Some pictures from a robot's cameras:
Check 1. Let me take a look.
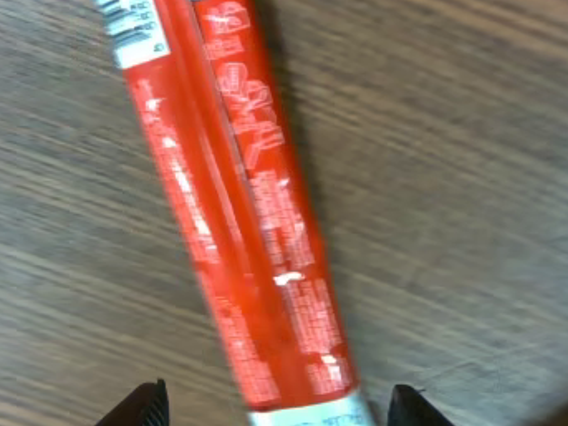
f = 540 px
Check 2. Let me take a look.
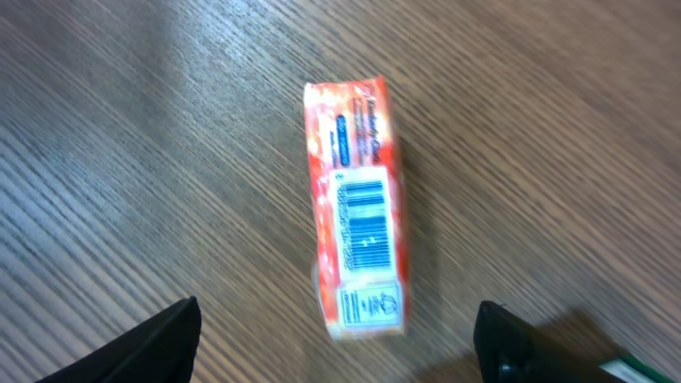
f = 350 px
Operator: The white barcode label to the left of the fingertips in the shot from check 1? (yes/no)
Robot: yes
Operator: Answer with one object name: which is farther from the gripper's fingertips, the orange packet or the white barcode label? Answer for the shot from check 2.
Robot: the white barcode label
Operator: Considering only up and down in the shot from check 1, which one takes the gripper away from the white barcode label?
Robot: down
